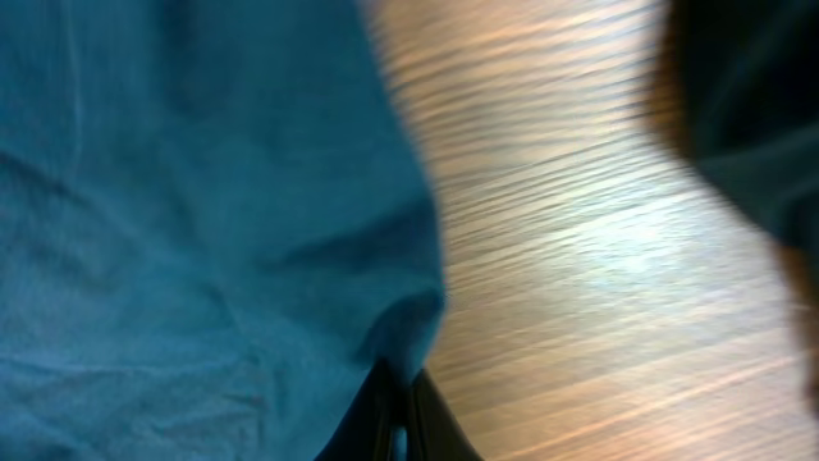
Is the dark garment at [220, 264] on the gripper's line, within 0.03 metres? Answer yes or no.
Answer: No
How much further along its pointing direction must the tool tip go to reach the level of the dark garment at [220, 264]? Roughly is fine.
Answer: Around 0.03 metres
